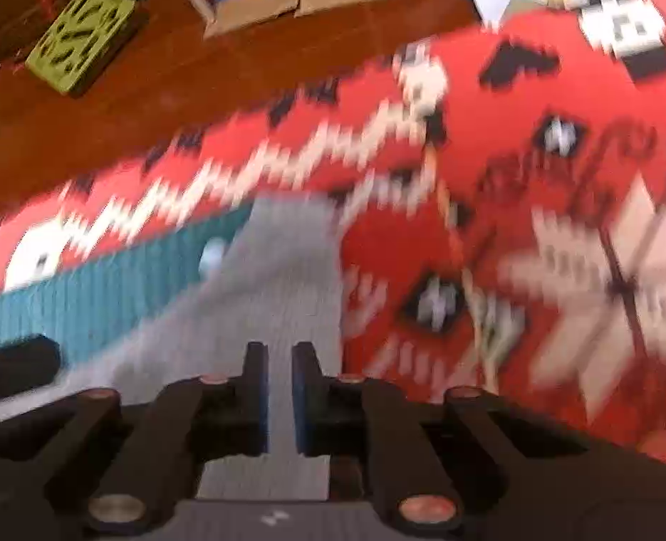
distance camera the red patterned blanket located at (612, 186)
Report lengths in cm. 20.0
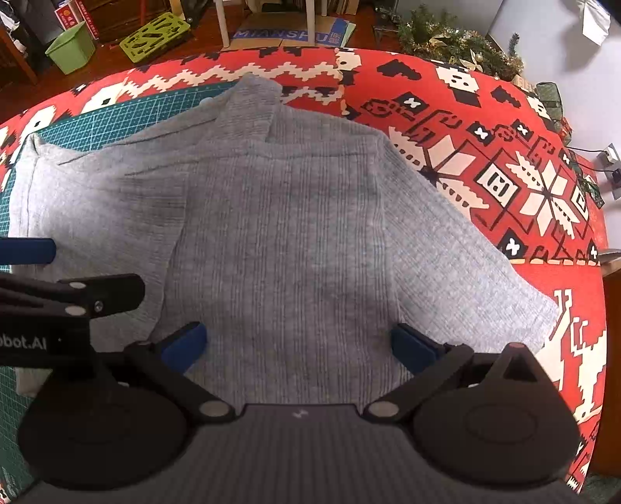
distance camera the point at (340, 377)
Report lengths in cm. 14.1
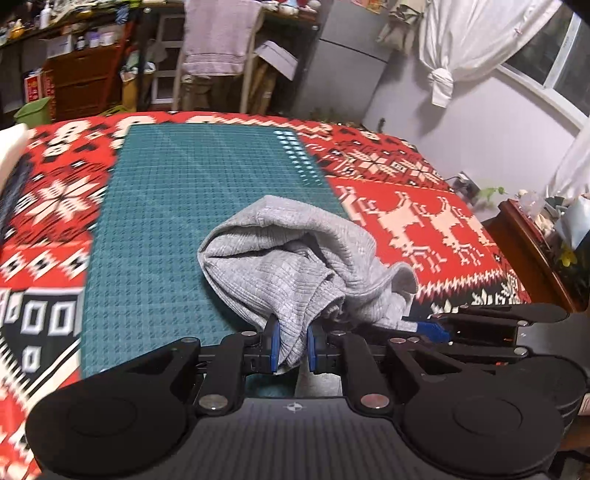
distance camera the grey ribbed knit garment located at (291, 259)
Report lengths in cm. 15.6
